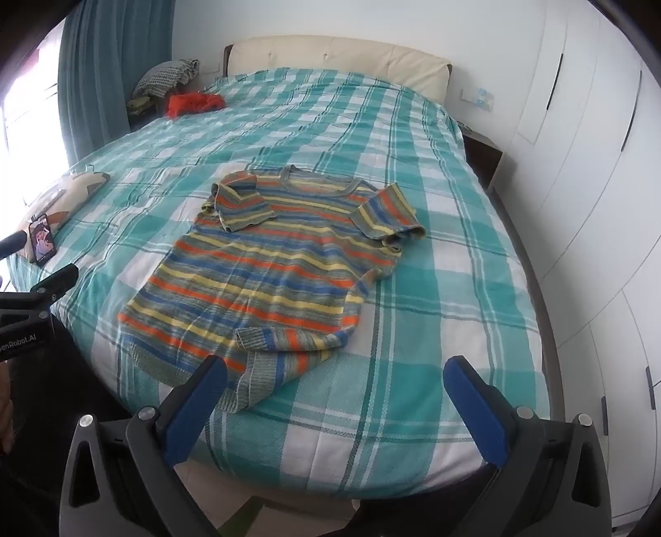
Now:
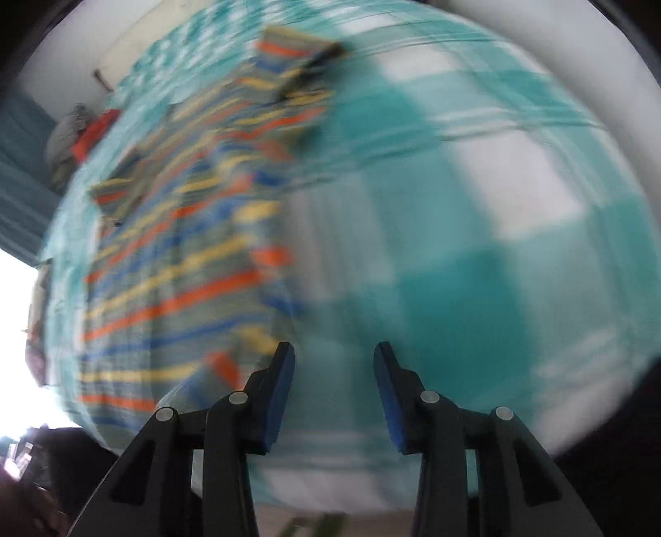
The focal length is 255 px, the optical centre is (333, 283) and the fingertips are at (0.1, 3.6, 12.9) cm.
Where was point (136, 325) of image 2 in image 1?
[233, 311]
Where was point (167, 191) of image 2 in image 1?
[283, 244]
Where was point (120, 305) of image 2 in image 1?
[218, 288]
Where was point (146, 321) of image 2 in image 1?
[246, 315]
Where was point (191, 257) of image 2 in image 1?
[300, 302]
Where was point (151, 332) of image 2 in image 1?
[248, 322]
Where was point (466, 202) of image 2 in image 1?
[432, 345]
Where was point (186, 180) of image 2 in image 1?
[304, 251]
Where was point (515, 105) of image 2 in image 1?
[484, 307]
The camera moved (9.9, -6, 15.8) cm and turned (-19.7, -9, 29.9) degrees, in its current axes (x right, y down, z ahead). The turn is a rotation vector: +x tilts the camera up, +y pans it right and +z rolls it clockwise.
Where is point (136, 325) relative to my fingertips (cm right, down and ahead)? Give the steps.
In image 1: (233, 311)
Lens distortion: too large to triangulate
Estimated depth: about 15.5 cm
Right of the camera: about -15.7 cm
Down from the camera: about 3.4 cm
Offset = (right, down, depth) - fingertips = (-15.7, 3.4, 15.5) - (0.1, 3.6, 12.9) = (-15.8, -0.2, 2.6) cm
Would closing now pinch that exact spot? no
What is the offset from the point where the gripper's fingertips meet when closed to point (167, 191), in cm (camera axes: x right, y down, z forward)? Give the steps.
In image 1: (283, 244)
Lens distortion: too large to triangulate
Estimated depth: about 19.4 cm
Right of the camera: about -16.0 cm
Down from the camera: about -8.8 cm
Offset = (right, down, depth) - fingertips = (-16.0, -8.8, 19.4) - (0.1, 3.6, 12.9) = (-16.1, -12.4, 6.5) cm
Would closing now pinch that exact spot? no
